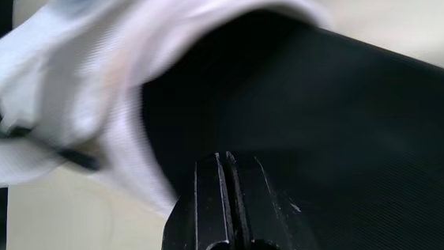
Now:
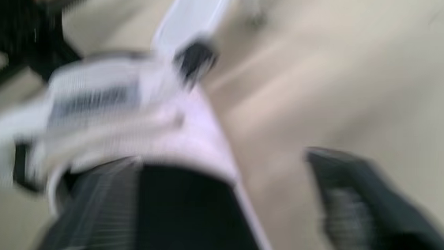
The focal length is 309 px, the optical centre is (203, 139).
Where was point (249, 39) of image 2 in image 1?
out of view
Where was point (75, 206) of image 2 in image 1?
on the gripper
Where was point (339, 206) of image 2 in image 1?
on the gripper
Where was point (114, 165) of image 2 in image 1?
on the gripper
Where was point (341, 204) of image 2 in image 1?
on the gripper
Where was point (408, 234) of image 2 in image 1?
on the gripper
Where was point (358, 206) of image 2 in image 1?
on the gripper
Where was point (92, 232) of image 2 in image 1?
on the gripper
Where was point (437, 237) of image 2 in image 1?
on the gripper
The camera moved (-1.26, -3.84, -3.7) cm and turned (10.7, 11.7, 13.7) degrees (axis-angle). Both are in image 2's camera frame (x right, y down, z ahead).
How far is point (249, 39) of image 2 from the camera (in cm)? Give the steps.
In image 1: out of view, so can't triangulate
Depth by eye ≈ 21.8 cm
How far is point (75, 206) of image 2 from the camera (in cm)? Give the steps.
In image 1: it moves with the camera, so can't triangulate
Depth by eye ≈ 7.0 cm
